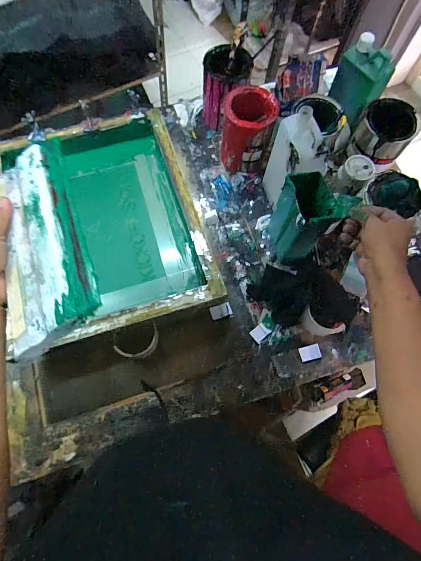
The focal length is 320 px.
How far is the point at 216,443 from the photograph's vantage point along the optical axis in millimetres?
589

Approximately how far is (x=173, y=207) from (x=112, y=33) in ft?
3.459

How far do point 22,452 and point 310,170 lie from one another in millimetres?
714

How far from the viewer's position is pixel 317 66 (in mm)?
661

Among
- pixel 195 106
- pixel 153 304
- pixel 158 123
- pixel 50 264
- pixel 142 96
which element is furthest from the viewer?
pixel 142 96

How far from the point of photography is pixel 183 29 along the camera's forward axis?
2101 millimetres

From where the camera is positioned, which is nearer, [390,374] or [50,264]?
[50,264]

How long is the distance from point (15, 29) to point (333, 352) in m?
1.461

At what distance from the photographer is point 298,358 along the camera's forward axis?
0.650m

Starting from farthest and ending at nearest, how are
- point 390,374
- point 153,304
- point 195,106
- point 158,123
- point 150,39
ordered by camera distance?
point 150,39, point 195,106, point 158,123, point 153,304, point 390,374

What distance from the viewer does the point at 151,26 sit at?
130.6 centimetres

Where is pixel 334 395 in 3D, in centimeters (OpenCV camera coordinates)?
(24.5, 22.7, 64.0)

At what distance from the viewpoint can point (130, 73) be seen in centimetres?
141.0

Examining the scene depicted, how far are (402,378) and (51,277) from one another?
1.325ft

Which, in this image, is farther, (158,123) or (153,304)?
(158,123)

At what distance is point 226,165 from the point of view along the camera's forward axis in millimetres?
765

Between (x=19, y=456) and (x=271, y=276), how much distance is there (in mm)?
581

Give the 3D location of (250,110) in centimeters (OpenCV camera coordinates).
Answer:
(8.1, -34.1, 64.9)

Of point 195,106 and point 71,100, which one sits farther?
point 71,100

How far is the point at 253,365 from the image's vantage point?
646mm

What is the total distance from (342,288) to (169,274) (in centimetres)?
35.0

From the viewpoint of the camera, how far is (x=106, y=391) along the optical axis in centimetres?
62.1

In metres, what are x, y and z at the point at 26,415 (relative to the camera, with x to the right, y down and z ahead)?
(-0.342, 0.250, 0.603)
